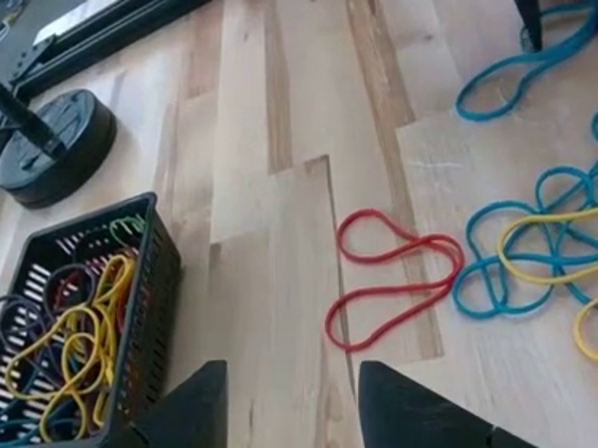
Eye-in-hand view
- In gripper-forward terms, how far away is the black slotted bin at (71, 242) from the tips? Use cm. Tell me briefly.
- I'd say 24 centimeters.
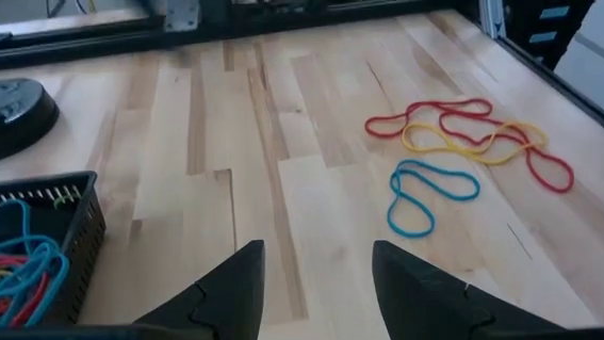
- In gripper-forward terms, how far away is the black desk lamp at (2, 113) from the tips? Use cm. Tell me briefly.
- I'd say 27 centimeters.
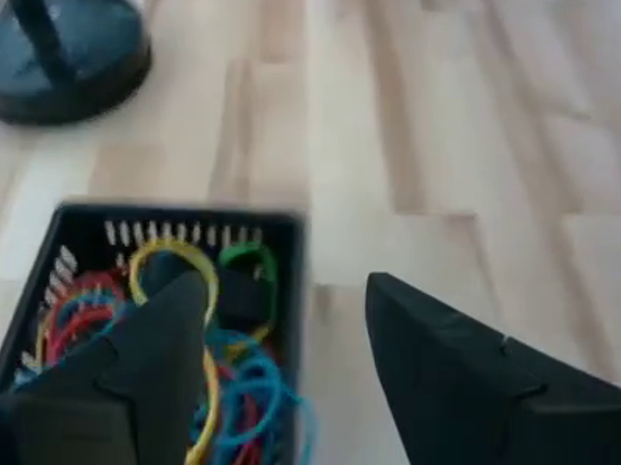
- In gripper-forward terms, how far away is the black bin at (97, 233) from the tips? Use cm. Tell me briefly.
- I'd say 12 centimeters.
